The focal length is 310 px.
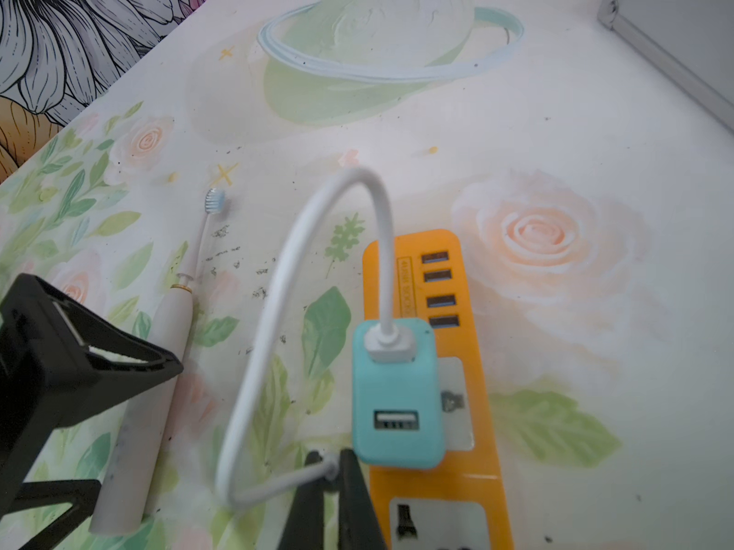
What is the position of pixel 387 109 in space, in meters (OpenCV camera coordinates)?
(0.015, -0.123, 0.255)

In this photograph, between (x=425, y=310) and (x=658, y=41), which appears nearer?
(x=425, y=310)

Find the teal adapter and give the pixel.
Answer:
(396,395)

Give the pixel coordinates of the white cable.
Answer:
(279, 295)

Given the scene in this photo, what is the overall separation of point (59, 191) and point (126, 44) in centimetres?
24.6

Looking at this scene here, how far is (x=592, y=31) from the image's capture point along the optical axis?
0.24 meters

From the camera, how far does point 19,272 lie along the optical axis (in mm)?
287

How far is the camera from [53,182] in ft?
1.13

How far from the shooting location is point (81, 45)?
1.293 feet

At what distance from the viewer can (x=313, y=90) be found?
28.8cm

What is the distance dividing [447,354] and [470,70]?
21.5 cm

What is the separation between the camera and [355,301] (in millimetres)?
189

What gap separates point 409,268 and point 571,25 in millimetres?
222

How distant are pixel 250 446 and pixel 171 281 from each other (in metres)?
0.14

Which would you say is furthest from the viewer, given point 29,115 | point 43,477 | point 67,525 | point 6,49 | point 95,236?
point 29,115

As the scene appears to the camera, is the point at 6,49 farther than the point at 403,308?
Yes

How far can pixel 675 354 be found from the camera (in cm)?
15.0

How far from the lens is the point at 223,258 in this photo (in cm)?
22.8

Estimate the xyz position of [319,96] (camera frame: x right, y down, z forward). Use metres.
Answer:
(-0.045, -0.151, 0.282)

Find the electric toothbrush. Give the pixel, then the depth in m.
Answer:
(140, 443), 0.164 m
